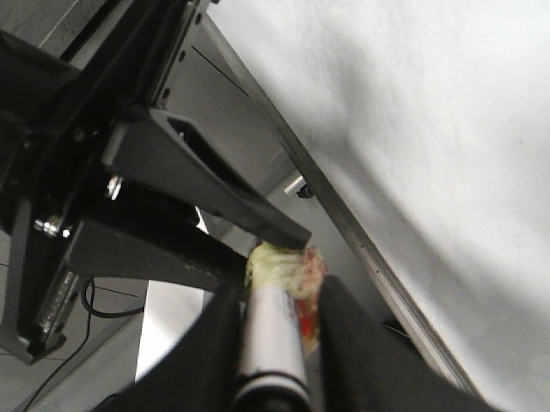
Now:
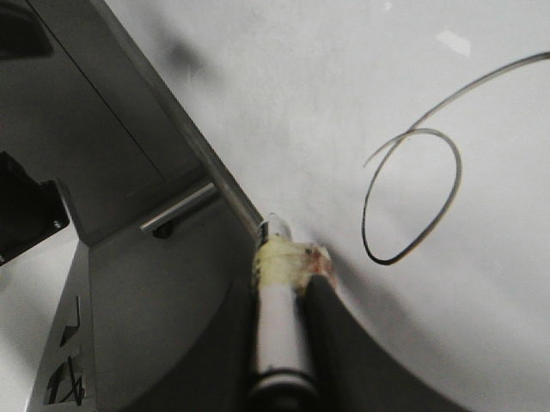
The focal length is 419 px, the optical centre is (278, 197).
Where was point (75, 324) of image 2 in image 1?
hidden
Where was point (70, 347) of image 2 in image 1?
hidden
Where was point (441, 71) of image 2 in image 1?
out of view
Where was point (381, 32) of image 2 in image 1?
out of view
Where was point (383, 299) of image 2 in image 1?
[512, 347]
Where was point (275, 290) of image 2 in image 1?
moved
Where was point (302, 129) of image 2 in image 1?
[382, 118]
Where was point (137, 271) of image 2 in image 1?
hidden
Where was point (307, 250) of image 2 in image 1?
moved
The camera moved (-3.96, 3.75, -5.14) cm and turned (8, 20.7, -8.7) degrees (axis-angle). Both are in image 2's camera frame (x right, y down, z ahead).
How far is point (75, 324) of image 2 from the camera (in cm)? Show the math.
Same point in image 1: hidden, so can't triangulate
Depth by eye ≈ 51.0 cm
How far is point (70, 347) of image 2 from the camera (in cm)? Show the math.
Same point in image 1: hidden, so can't triangulate
Depth by eye ≈ 51.0 cm
